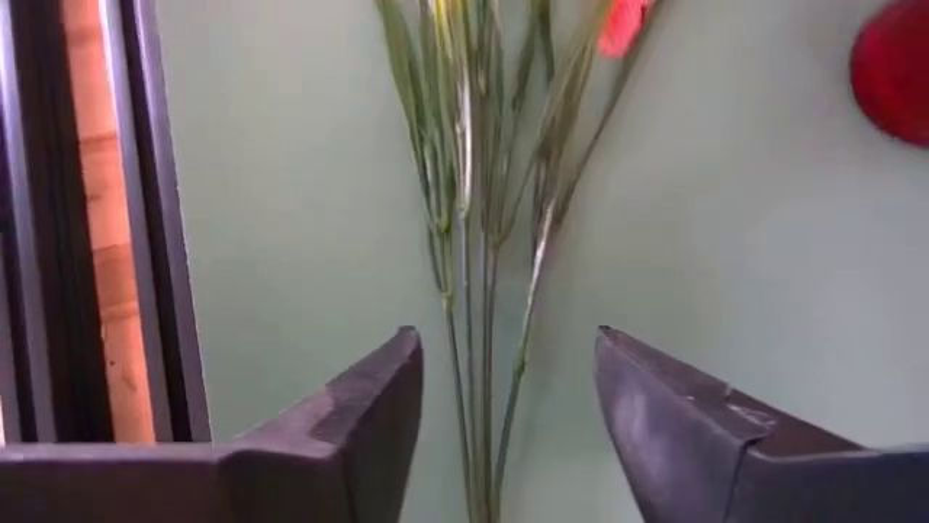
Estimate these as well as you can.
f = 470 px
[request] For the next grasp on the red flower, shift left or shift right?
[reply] Right
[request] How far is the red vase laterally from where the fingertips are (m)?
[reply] 0.108 metres to the right
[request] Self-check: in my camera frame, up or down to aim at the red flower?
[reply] Up
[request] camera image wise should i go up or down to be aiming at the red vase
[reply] Up
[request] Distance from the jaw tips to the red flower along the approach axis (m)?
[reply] Approximately 0.069 metres
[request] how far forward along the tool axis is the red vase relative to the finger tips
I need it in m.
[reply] Approximately 0.047 metres
